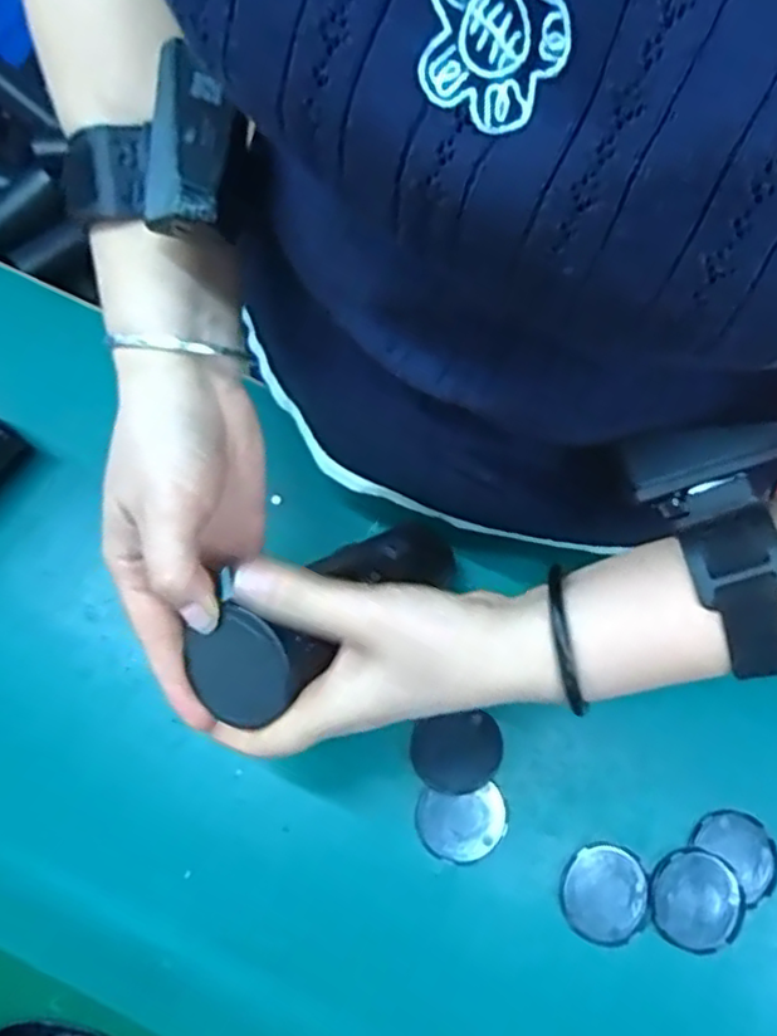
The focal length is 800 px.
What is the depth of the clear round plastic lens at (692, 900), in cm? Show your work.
Endpoints: (696, 846), (696, 954)
Actual size ≈ 5.9 cm
Size in the image = 954 - 846 = 108 px
Distance = focal length × actual size / size in the image = 800 × 5.9 / 108 = 43.7 cm
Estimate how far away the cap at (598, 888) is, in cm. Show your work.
Endpoints: (602, 842), (602, 946)
Actual size ≈ 5.8 cm
Size in the image = 946 - 842 = 104 px
Distance = focal length × actual size / size in the image = 800 × 5.8 / 104 = 44.6 cm
